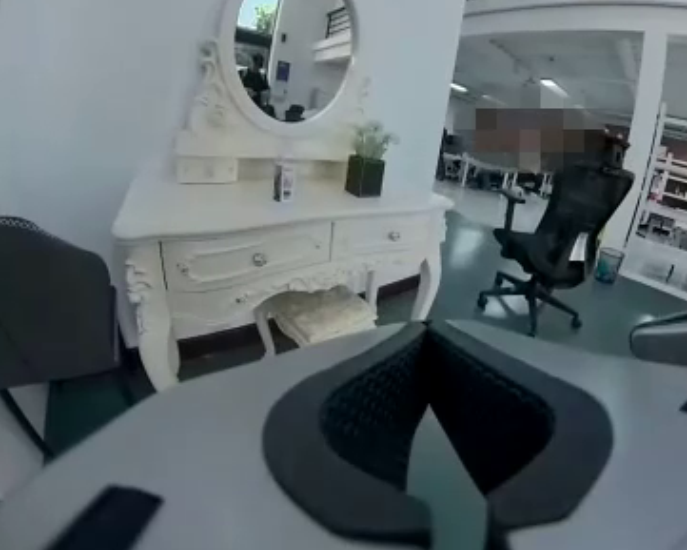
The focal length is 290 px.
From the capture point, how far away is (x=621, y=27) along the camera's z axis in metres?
1.074

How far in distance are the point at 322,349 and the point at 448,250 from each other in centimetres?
251.2

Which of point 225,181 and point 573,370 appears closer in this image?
point 573,370

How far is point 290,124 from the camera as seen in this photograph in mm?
905

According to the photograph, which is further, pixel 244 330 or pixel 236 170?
pixel 244 330

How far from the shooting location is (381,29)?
852 mm

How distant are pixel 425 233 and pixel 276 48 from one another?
811 millimetres

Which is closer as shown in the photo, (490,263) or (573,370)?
(573,370)

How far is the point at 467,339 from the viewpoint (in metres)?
0.094

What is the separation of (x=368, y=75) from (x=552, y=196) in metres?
1.040

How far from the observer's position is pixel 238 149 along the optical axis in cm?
83.9

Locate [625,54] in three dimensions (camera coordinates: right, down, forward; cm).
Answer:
(295.4, -217.0, 148.5)

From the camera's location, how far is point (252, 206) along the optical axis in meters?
0.681

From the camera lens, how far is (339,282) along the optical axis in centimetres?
86.3

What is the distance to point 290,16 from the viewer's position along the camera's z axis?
0.722 metres

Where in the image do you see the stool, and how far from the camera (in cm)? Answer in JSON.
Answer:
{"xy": [322, 314], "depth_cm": 92.4}

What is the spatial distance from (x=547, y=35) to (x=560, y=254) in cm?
261.8

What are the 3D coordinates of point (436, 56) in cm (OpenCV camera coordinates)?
(41.6, -104.4, 106.3)
